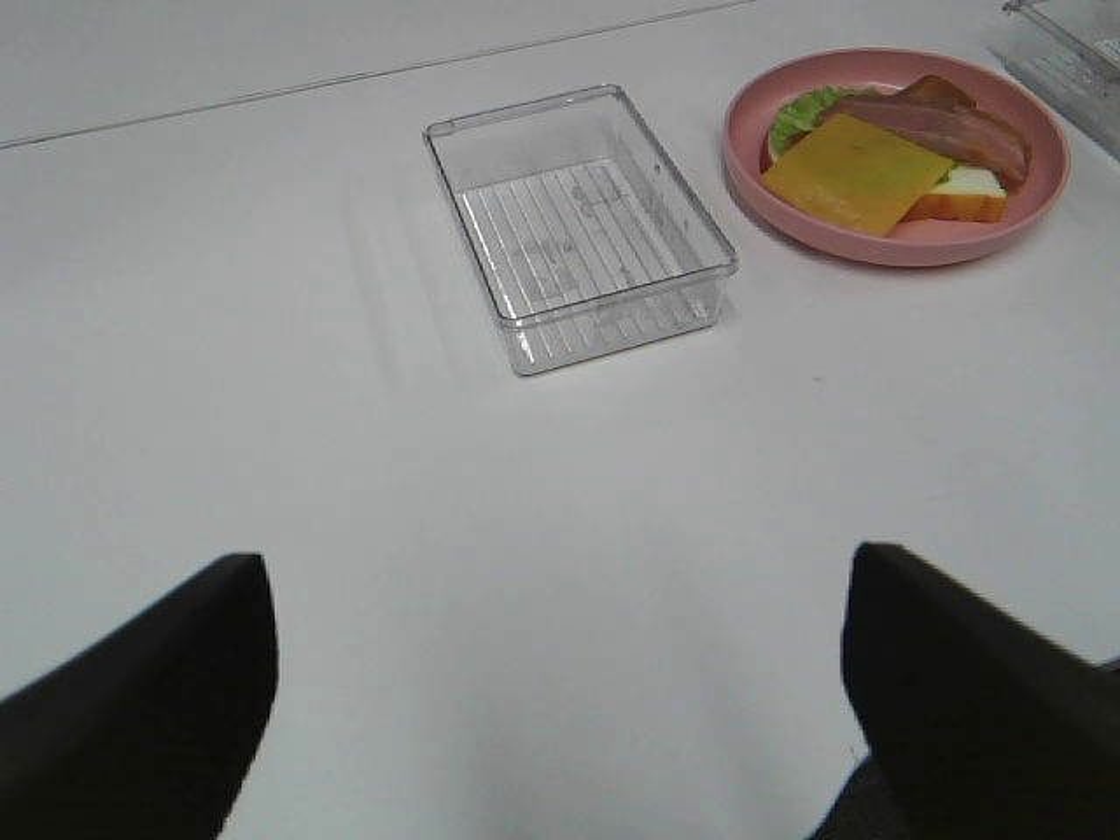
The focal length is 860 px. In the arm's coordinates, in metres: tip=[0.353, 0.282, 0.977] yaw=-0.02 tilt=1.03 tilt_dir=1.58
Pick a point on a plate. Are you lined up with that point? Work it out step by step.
Plate: pixel (916, 244)
Where the gripper would land if it went straight down: below the image
Gap right in the image ~ 0.199 m
Gap up in the image ~ 0.317 m
Image right, in the arm's axes = (cos(yaw), sin(yaw)) = (cos(-0.02), sin(-0.02)) = (1.000, -0.020)
Image up, in the arm's axes = (-sin(yaw), cos(yaw)) = (0.020, 1.000)
Move = gap right * image right + gap up * image up = 0.199 * (1.000, -0.020) + 0.317 * (0.020, 1.000) = (0.205, 0.313) m
Goal = tip + move = (0.353, 0.282) + (0.205, 0.313) = (0.558, 0.595) m
Distance to move = sqrt(0.205**2 + 0.313**2) = 0.374 m
Lined up (within 0.02 m)? 0.374 >= 0.02, so no
